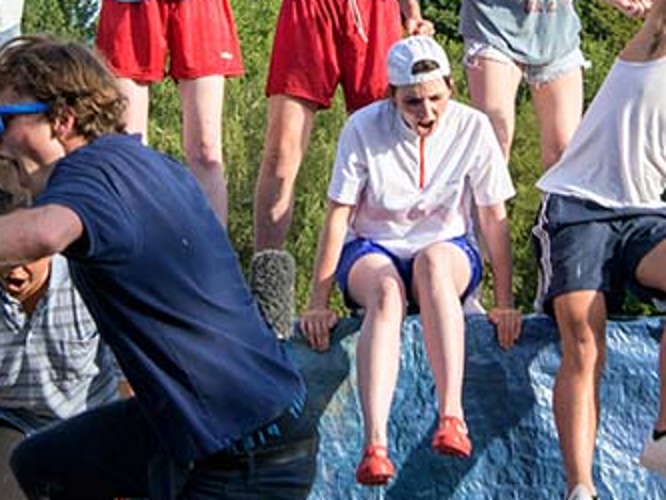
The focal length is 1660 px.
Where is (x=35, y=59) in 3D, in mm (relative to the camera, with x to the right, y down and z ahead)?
(-613, -392, 3381)

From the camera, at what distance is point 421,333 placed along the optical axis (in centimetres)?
498

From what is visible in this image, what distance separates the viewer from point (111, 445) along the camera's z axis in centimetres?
360

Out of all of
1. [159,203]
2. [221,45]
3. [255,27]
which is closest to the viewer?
[159,203]

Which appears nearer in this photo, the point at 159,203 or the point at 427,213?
the point at 159,203

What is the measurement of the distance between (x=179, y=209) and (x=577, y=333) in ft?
5.82

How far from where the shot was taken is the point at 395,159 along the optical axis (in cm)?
501

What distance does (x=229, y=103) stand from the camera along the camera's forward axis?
2244cm

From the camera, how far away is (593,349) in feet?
15.6

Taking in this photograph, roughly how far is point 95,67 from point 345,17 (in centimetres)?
246

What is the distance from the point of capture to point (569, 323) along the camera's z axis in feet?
15.5

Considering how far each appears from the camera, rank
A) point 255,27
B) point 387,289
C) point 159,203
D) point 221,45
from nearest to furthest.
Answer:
1. point 159,203
2. point 387,289
3. point 221,45
4. point 255,27

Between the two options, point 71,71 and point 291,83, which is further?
point 291,83

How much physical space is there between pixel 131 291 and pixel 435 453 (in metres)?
1.94

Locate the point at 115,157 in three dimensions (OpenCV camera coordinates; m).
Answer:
(-0.43, -0.18, 3.25)

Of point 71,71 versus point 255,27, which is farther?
point 255,27

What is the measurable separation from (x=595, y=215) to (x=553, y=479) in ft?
2.61

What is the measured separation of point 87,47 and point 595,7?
2690 cm

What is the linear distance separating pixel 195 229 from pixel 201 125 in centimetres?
247

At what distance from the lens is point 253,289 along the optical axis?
16.4 ft

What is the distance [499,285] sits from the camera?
17.3ft

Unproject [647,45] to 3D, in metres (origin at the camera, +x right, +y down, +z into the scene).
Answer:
(0.92, -0.60, 4.90)

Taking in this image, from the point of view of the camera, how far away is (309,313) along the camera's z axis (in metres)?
4.96
